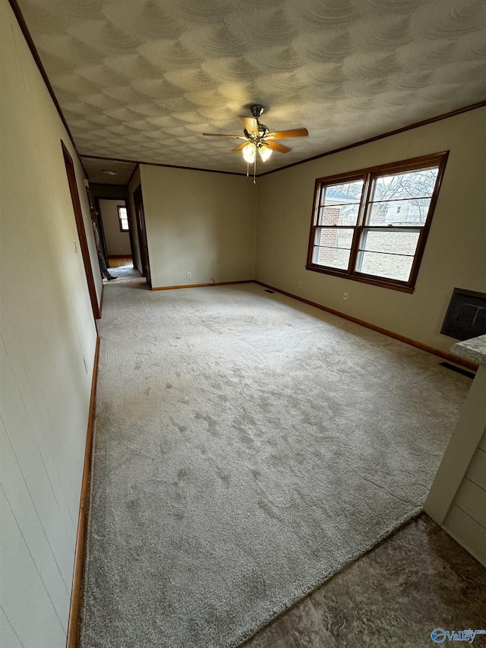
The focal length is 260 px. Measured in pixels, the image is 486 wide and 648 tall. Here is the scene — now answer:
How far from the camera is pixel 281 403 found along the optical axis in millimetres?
2102

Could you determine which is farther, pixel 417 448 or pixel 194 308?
pixel 194 308

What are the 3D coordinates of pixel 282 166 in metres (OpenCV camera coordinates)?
(0.73, -2.95, 4.89)

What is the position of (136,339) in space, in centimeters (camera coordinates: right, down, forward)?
(-130, 19, 318)

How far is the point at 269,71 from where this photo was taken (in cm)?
193

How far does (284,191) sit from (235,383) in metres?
4.18

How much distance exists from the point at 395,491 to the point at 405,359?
179cm

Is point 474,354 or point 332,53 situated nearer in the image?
point 474,354

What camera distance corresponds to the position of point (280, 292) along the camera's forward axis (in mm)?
5484

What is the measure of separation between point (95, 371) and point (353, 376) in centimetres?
245

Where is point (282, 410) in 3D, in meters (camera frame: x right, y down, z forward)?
(0.30, 0.67, 2.01)

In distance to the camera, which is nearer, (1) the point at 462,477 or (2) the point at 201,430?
(1) the point at 462,477

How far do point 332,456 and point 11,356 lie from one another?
1678mm

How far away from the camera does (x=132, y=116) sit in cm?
277

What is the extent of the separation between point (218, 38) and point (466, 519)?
2926 millimetres

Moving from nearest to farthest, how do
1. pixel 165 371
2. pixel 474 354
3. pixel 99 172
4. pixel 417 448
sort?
pixel 474 354
pixel 417 448
pixel 165 371
pixel 99 172

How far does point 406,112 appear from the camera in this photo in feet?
8.55

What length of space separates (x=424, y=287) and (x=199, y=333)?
2755 millimetres

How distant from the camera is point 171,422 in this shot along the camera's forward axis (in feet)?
6.14

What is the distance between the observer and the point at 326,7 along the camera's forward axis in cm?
138

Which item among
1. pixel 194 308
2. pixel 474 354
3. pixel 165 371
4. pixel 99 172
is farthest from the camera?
pixel 99 172

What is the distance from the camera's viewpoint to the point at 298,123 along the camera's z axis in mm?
2932

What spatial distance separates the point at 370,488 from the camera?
1420mm
